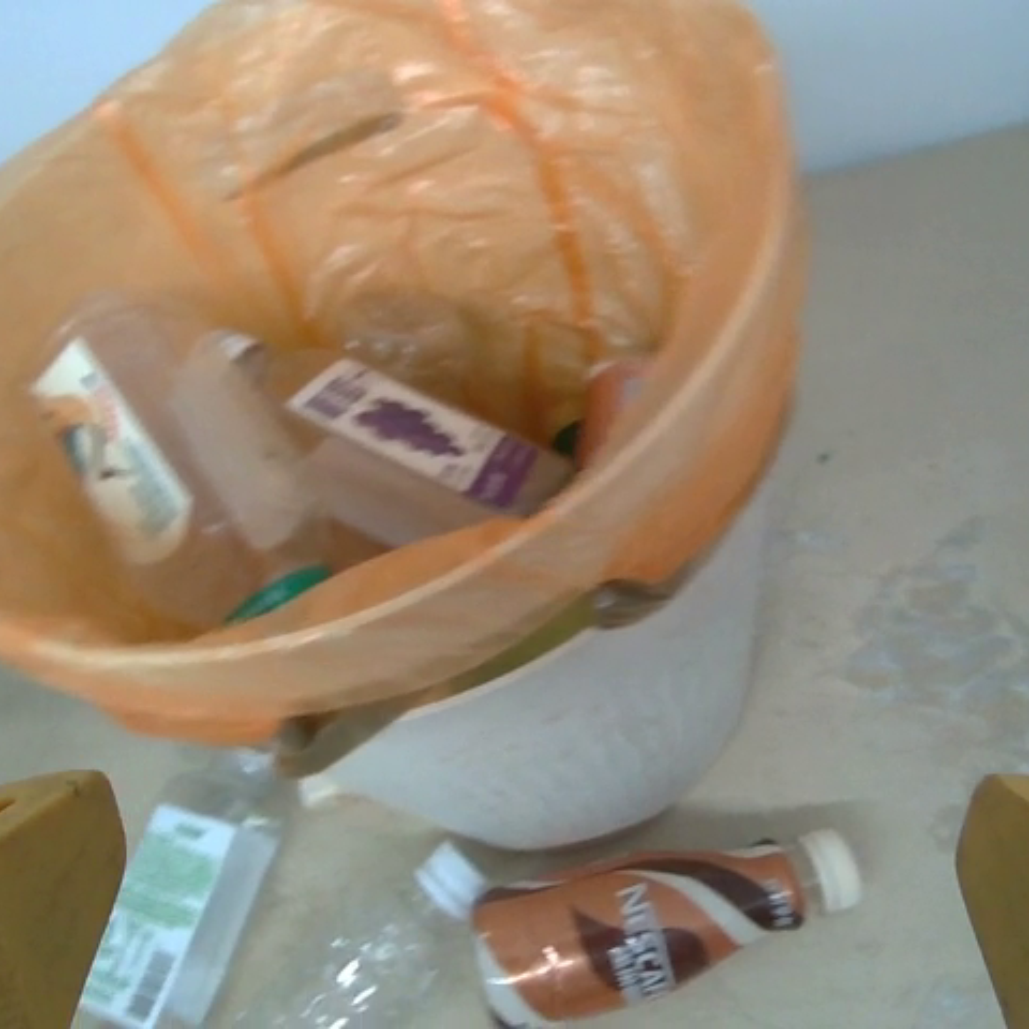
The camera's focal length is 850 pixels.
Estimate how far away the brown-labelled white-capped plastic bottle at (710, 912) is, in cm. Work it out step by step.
True size ≈ 16.2 cm
Endpoints: (481, 968), (858, 876)
Apparent size = √((858 − 481)² + (968 − 876)²) = 388 px
Depth = focal length × true size ÷ apparent size = 850 × 16.2 ÷ 388 = 35.5 cm
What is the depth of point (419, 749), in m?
0.228
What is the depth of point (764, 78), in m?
0.202
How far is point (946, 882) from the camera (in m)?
0.368
